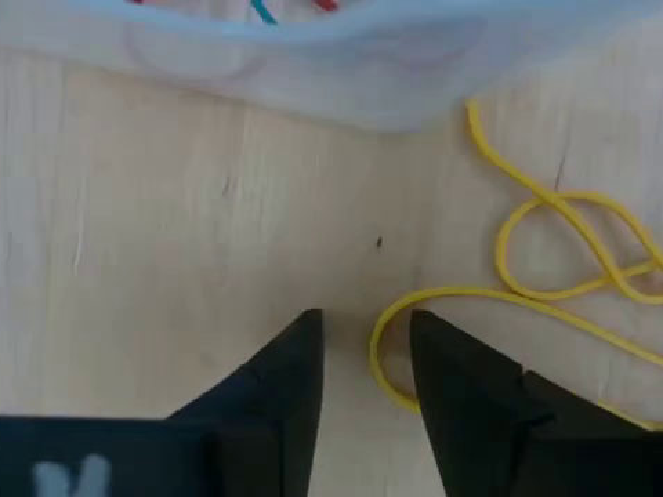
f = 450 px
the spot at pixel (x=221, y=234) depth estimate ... 9.8 cm
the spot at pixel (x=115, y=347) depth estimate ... 10.1 cm
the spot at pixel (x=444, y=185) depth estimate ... 9.5 cm
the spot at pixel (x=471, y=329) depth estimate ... 9.7 cm
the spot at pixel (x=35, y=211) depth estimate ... 9.9 cm
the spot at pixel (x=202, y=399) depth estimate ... 6.3 cm
